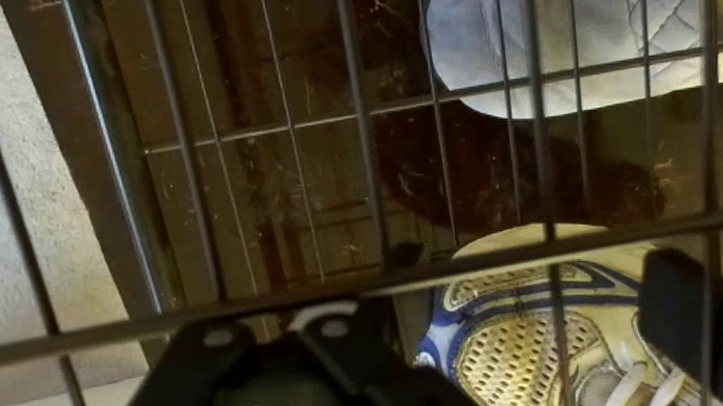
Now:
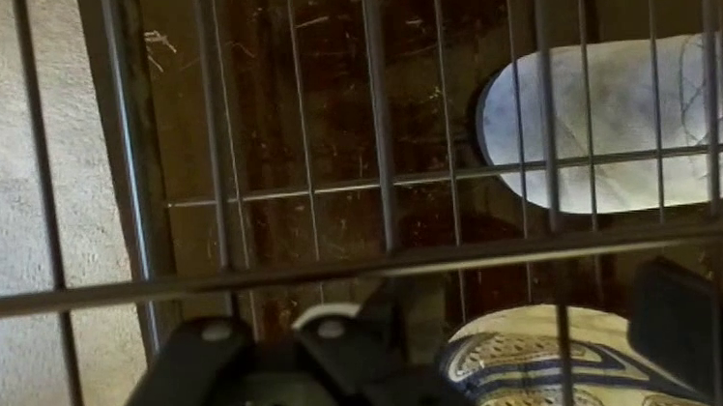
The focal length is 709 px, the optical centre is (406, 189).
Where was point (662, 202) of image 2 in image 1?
[616, 100]
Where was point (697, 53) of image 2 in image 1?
out of view
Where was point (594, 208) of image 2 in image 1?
[547, 115]
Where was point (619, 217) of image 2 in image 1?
[574, 116]
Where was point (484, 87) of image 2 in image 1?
out of view
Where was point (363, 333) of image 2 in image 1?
on the gripper
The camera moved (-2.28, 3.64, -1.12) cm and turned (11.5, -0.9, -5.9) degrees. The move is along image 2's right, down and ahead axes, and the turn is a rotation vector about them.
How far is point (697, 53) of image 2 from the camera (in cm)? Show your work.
Match in image 1: out of view, so can't triangulate
Depth ~ 37.0 cm
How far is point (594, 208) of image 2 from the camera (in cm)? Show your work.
Match in image 1: (547, 115)
Lens distortion: small
With the camera's turn undone = (547, 115) rotated by (-11.5, 0.9, 5.9) degrees = (558, 273)
Disparity in y = 273 - 208 = 65 px
Pixels from centre = 273 - 189 = 84 px
Depth = (focal length * move down - pixels from centre * move ahead) / disparity = (709 * 3.64 - 84 * (-1.12)) / 65 = (2580.76 - (-94.08)) / 65 = 2674.84 / 65 = 41.2 cm
